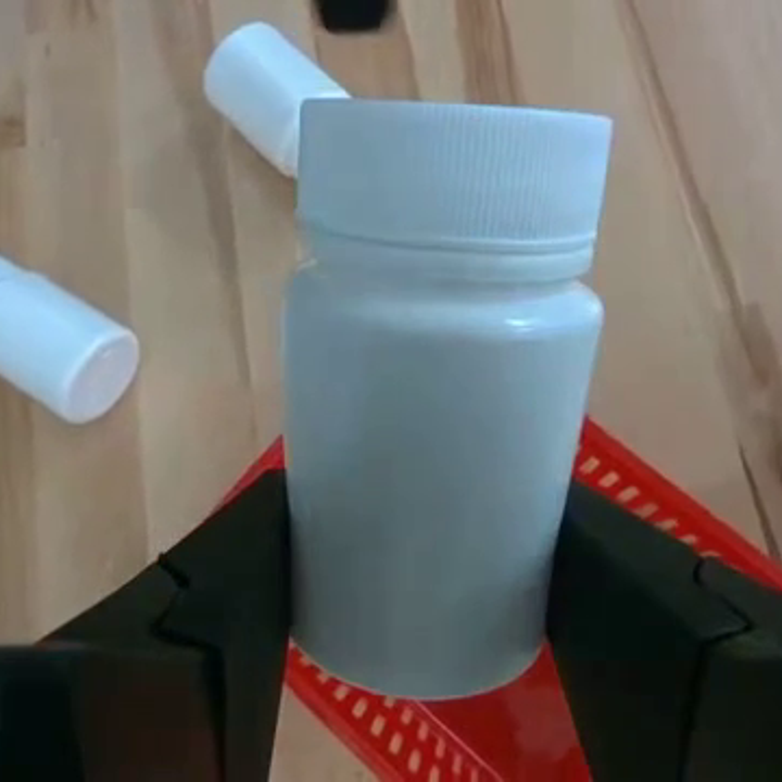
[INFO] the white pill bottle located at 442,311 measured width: 3 centimeters
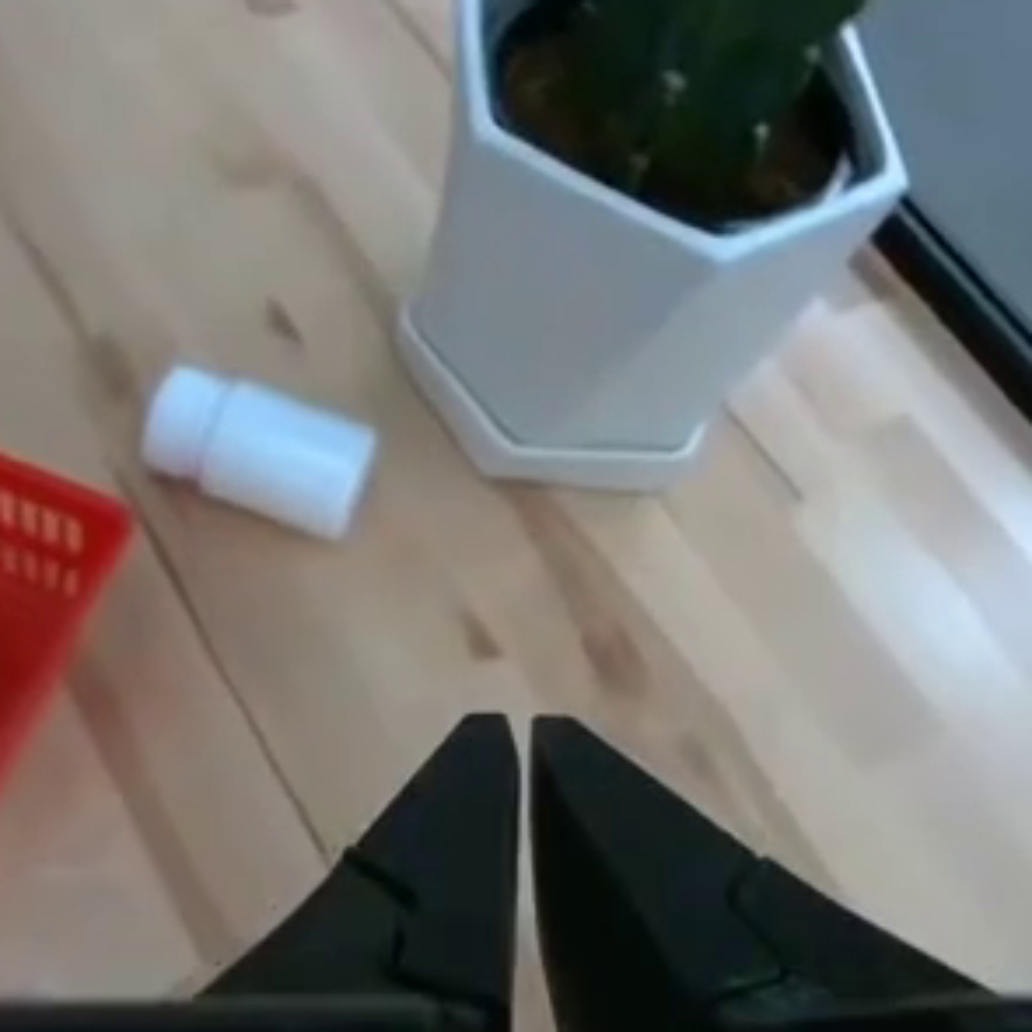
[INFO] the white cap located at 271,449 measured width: 4 centimeters
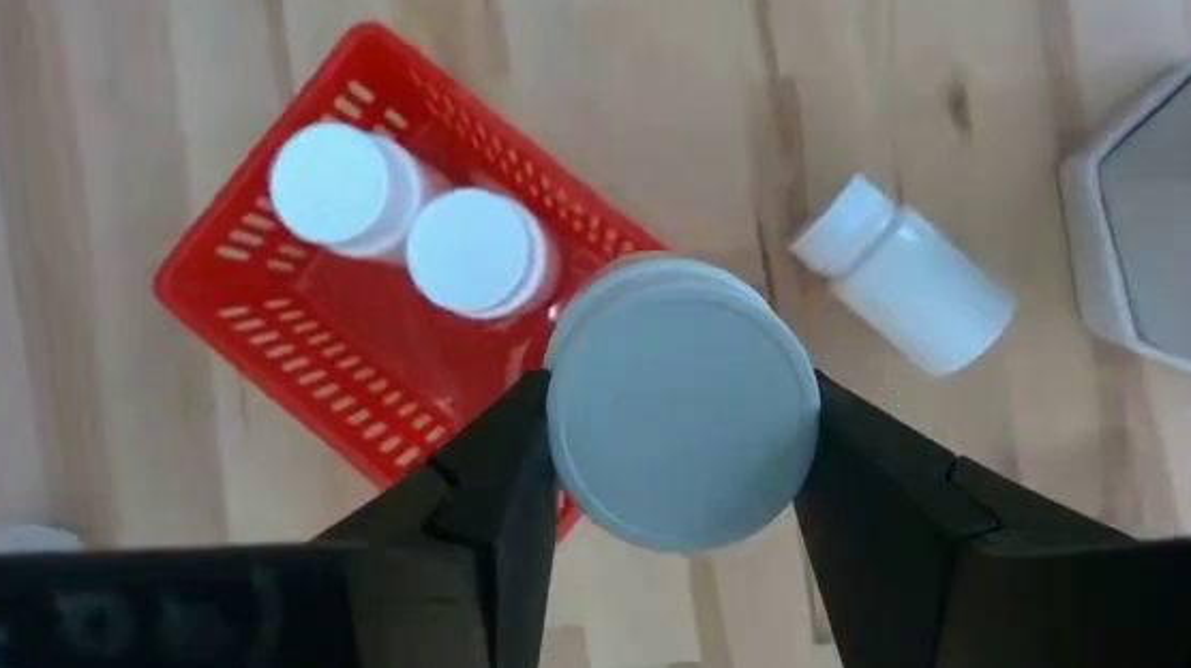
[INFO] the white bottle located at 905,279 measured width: 4 centimeters
